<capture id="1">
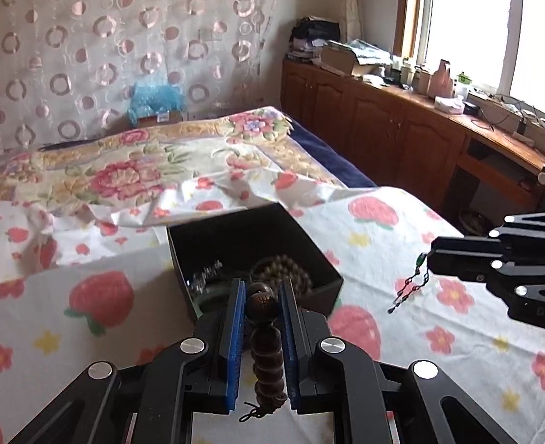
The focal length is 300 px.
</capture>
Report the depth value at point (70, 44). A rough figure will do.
Around 1.29 m
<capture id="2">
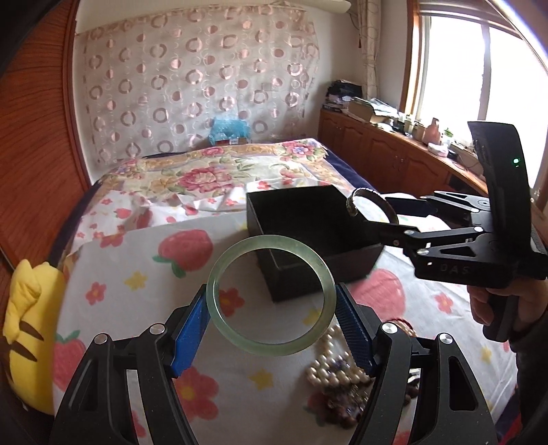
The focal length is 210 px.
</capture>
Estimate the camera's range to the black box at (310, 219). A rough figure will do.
Around 0.30 m
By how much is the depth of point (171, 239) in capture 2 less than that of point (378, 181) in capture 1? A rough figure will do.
1.39 m
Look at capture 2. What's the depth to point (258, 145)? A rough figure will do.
Around 1.29 m
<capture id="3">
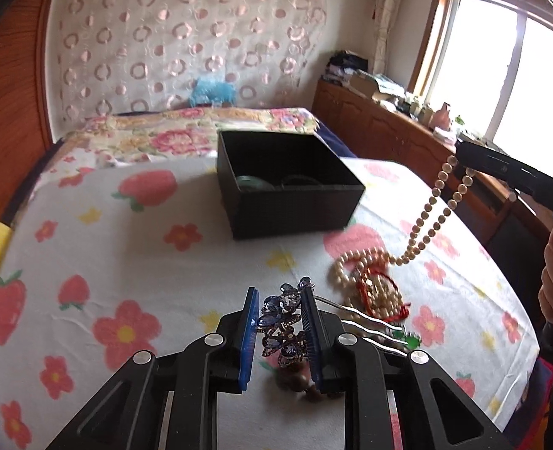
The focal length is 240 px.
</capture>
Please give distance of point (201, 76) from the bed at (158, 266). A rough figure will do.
Around 2.00 m
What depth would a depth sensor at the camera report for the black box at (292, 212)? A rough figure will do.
Around 0.21 m
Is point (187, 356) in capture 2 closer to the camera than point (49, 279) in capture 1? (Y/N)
Y
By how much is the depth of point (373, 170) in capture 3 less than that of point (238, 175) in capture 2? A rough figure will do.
0.63 m
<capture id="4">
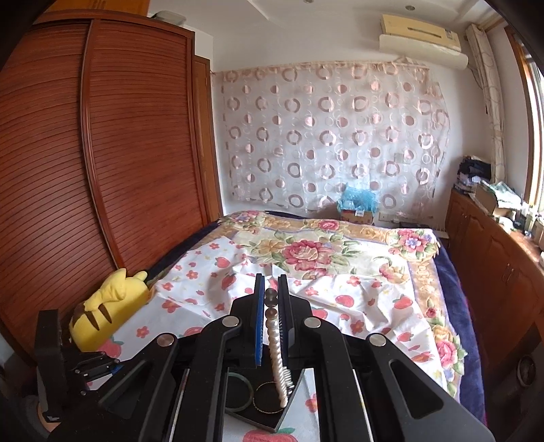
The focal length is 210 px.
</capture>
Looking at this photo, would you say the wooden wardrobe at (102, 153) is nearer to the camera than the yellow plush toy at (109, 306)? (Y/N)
N
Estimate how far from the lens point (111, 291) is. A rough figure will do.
Around 0.53 m
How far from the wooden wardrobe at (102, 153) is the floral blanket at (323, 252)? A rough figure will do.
Around 1.19 m
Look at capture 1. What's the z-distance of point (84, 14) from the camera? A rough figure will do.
Around 1.23 m
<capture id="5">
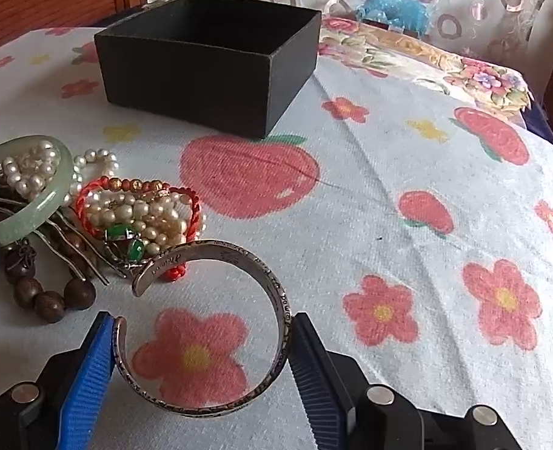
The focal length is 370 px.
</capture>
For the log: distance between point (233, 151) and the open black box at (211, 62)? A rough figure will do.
Around 0.05 m
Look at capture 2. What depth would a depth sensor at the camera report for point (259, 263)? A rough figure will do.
Around 0.25 m
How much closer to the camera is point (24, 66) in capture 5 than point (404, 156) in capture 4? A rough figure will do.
1.22 m
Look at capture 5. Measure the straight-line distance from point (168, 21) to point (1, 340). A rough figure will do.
Around 0.28 m
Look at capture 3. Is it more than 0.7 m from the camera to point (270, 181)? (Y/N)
N
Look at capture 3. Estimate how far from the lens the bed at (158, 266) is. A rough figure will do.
Around 0.18 m
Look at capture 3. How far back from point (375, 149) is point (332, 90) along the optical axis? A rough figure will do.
Around 0.29 m
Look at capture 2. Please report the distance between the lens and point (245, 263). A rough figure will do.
Around 0.25 m
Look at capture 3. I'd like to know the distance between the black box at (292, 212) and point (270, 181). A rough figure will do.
Around 0.10 m
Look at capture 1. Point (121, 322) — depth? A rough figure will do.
Around 0.26 m
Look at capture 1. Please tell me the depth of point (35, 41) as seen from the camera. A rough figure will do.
Around 1.14 m
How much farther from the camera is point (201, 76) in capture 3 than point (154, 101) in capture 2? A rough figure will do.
0.26 m
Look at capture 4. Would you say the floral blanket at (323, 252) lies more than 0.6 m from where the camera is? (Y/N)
Y
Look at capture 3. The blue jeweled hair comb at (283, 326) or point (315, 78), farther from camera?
Point (315, 78)
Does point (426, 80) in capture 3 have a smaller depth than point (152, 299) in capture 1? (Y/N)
N
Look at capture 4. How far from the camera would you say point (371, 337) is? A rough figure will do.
Around 0.07 m
